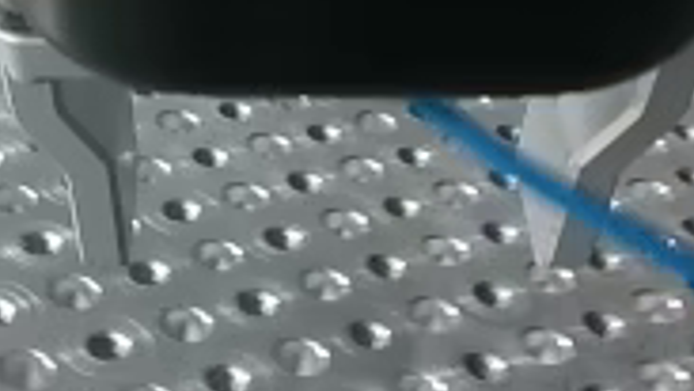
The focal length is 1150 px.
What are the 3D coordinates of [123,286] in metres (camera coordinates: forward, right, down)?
(0.195, -0.038, 0.016)

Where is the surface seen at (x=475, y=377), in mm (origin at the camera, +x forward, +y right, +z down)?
(197, 21, 31)

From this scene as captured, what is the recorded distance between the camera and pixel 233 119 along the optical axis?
245mm

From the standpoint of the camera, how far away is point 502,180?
0.811ft

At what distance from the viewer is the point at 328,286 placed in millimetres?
209

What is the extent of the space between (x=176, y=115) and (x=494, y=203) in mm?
69

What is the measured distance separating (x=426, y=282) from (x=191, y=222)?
1.76 inches

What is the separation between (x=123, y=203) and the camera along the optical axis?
0.542 ft

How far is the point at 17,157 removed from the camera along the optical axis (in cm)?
21.9

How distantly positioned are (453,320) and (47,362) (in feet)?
0.24

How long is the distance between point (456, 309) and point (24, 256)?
7.7cm

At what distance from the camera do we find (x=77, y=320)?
186 mm

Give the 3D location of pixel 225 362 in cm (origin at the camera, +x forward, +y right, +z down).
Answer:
(18.5, -2.0, 2.7)

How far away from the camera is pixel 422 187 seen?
0.781 feet

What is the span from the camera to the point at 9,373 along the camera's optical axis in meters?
0.17

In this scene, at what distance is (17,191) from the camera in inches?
8.33
